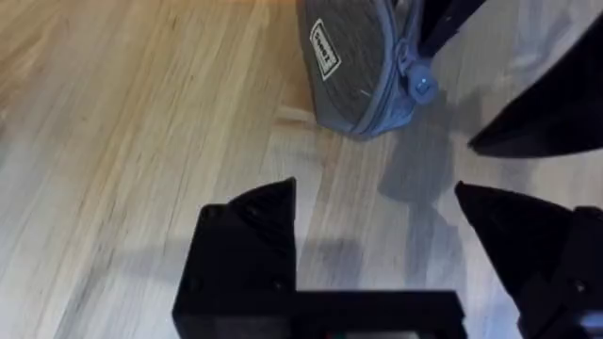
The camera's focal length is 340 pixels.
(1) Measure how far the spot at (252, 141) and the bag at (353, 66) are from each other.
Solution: 0.093 m.
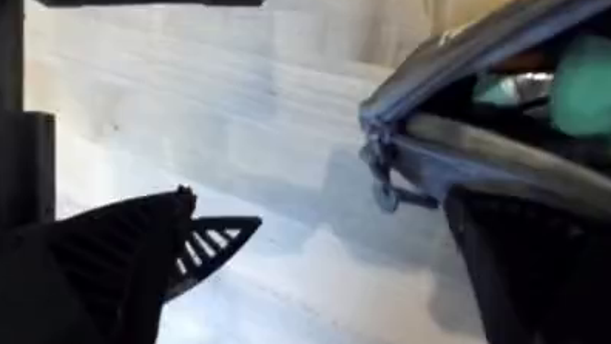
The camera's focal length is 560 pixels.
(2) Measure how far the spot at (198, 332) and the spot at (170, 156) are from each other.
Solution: 0.117 m.
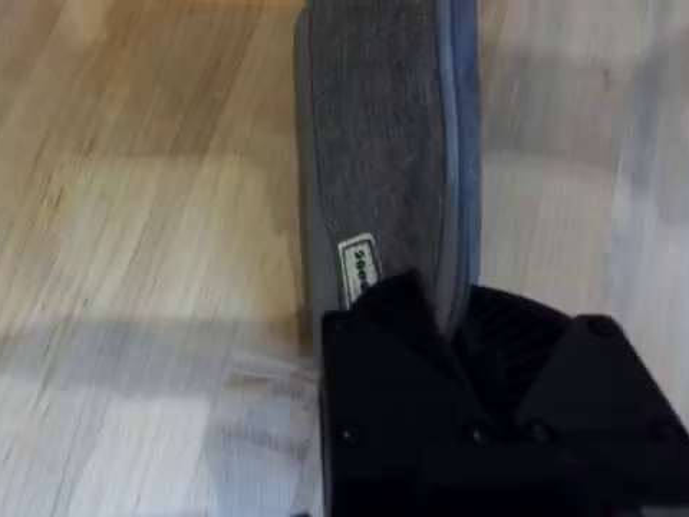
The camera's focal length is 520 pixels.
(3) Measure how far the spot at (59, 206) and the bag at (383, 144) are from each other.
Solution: 0.153 m.
